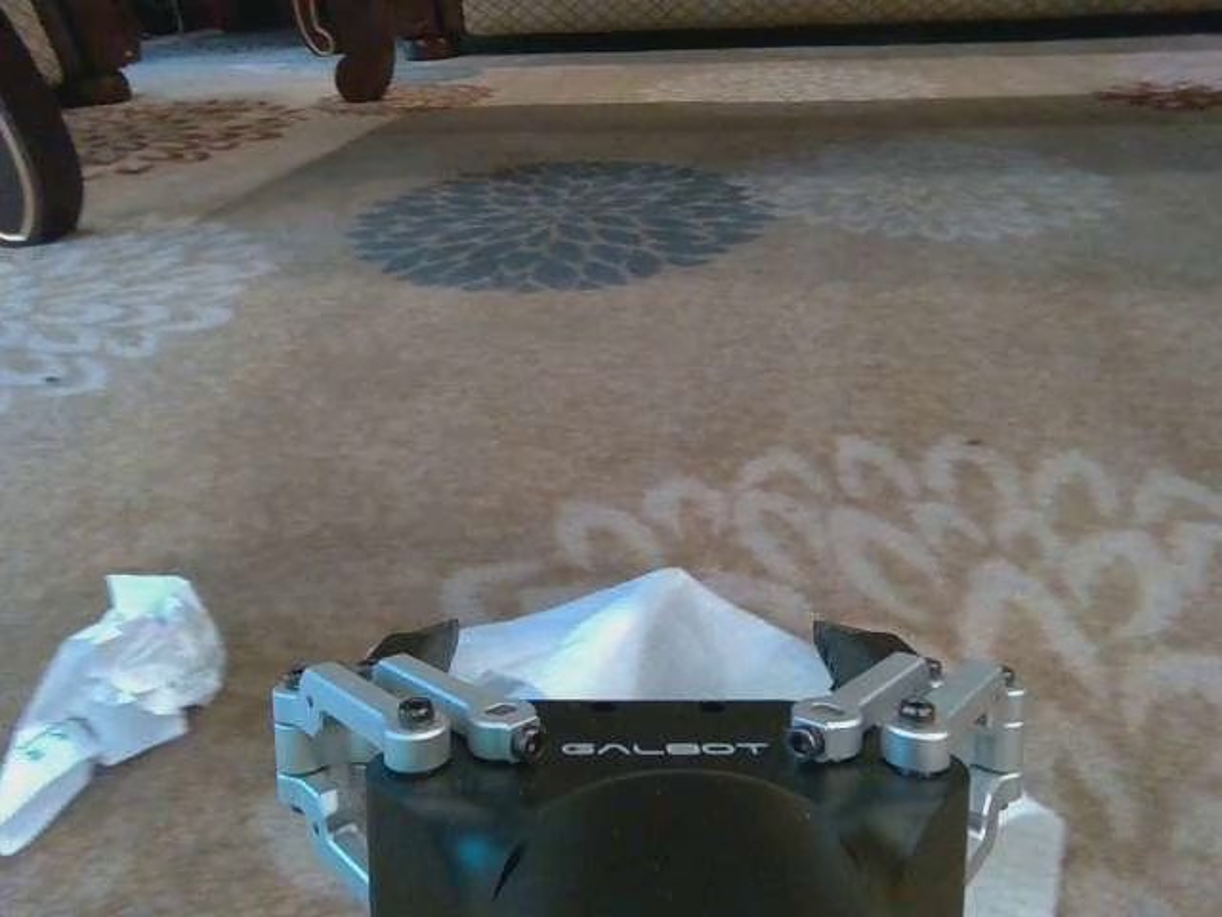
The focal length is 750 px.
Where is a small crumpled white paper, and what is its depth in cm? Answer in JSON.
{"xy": [115, 671], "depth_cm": 21.8}
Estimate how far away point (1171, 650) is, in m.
0.25
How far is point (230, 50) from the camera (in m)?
1.91
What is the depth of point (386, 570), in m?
0.30
